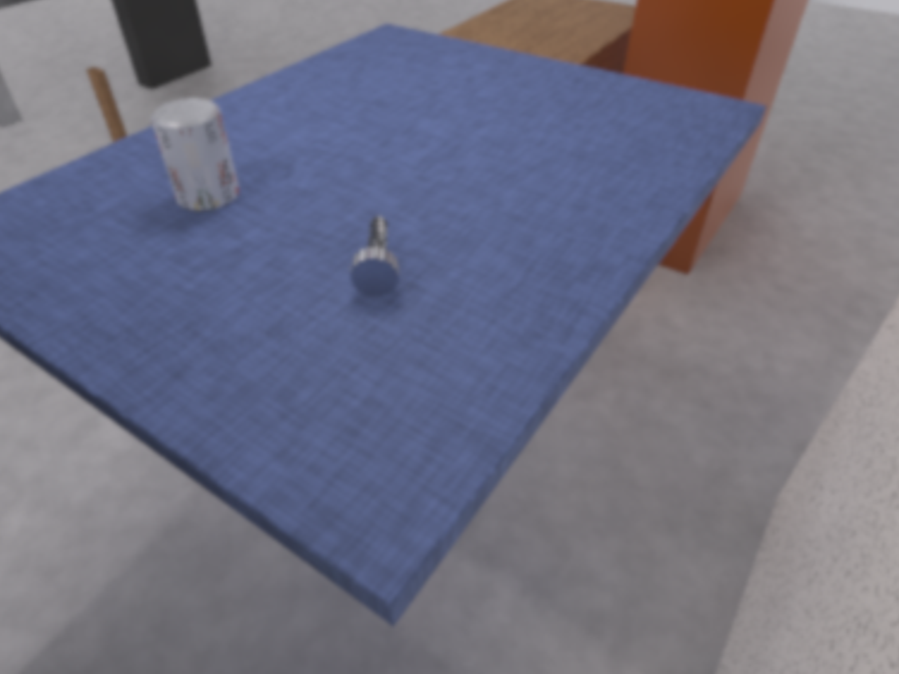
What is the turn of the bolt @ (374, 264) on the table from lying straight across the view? 88 degrees
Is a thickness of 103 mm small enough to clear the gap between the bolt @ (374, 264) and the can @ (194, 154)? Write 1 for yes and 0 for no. 1
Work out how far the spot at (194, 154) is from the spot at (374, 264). 264 mm
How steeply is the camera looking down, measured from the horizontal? 43 degrees
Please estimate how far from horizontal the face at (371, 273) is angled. 89 degrees
